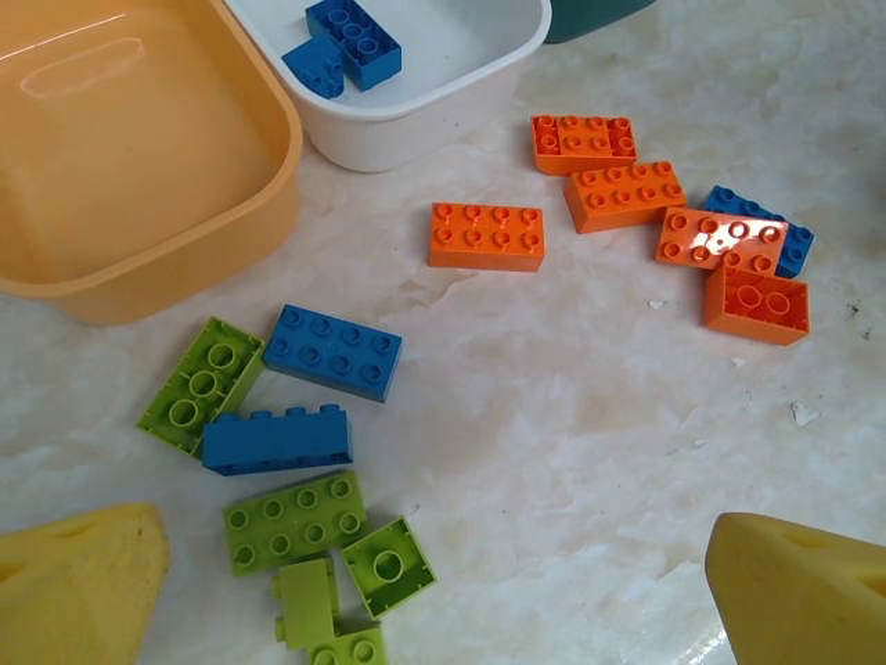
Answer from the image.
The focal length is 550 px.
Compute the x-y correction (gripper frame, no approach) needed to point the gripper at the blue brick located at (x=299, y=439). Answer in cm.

In the end effector's frame, pointing the fingers straight at the blue brick located at (x=299, y=439) calls for a shift of 6.2 cm to the left and 7.6 cm down.

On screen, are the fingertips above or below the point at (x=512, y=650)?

The fingertips appear above the point at (x=512, y=650) in the image.

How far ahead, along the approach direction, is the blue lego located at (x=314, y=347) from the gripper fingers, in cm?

About 17.0 cm along the axis.

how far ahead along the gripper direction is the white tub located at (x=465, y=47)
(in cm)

35.7 cm.

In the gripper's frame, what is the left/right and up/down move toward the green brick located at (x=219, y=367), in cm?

Aligning the claw with the green brick located at (x=219, y=367) in the gripper's own frame takes 10.6 cm to the left and 5.7 cm down.

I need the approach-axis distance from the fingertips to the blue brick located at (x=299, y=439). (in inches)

Around 5.1 in forward.

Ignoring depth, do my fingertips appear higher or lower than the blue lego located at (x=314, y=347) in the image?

In the image, the fingertips appear lower than the blue lego located at (x=314, y=347).

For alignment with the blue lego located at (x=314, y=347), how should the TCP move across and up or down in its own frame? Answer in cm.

The sideways and vertical offset from the gripper's axis to the blue lego located at (x=314, y=347) is 6.1 cm to the left and 5.0 cm down.

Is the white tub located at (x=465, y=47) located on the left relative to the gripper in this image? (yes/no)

no

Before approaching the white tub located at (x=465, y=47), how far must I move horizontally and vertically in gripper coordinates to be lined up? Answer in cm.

To line the gripper up with the white tub located at (x=465, y=47) in its own frame, it should move 1.9 cm to the right and 8.7 cm up.

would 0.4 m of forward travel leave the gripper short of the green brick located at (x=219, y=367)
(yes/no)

no

